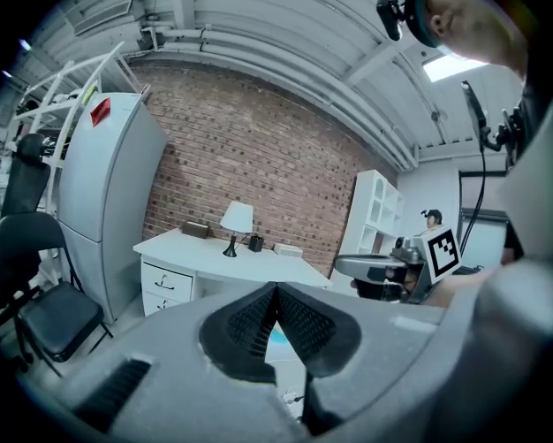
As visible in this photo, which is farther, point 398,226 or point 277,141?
point 398,226

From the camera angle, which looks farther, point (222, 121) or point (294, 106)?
point (294, 106)

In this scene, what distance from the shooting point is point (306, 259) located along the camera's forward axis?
1.483 m

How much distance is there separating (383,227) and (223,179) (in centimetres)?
197.9

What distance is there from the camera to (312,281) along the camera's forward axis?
0.805 metres

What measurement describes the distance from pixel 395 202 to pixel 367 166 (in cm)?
67.2

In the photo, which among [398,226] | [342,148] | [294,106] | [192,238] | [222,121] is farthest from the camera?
[398,226]

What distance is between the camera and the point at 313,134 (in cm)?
132.6

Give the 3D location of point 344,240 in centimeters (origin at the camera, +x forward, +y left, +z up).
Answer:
(153.3, -82.9, -23.2)

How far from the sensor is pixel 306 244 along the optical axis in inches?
57.34

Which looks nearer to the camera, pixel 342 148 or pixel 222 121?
pixel 222 121

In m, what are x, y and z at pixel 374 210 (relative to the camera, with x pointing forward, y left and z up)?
(1.390, -1.183, 0.120)

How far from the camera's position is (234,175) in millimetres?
1131

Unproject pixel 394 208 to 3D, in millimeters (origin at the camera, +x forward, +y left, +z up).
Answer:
(1535, -1681, 177)

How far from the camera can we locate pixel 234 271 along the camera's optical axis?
0.682m

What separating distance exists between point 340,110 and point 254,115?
1042 millimetres

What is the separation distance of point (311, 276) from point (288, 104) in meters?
1.715

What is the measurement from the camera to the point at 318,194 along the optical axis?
1.432 m

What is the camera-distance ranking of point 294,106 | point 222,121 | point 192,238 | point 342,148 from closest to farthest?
1. point 192,238
2. point 222,121
3. point 294,106
4. point 342,148

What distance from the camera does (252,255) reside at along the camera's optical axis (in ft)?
3.236

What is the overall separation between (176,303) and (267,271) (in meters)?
0.578

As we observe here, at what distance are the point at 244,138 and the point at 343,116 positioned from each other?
1263 mm

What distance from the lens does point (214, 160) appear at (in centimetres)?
105.5
